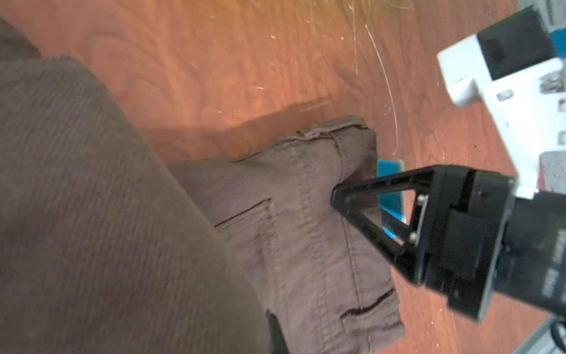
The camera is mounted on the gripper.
How far is the point at (253, 257) to the point at (149, 103)? [cm]
11.8cm
Compute the norm of the vector from the point at (399, 137) to the point at (126, 93). [cm]
24.5cm
Which is closer: the point at (149, 103), the point at (324, 256)?
The point at (149, 103)
How far is the point at (497, 52) from me, looking through this camera? [cm]
15.9cm
Tell me the distance from the viewpoint to the point at (126, 93). [cm]
16.4cm
How far does the point at (264, 85) lie from the point of view of this shot? [cm]
21.1cm
In terms of distance to the camera, which is greater: the point at (399, 137) or the point at (253, 257)?
The point at (399, 137)
What's the 3D distance the point at (324, 256) to the point at (264, 85)? [cm]
13.0cm
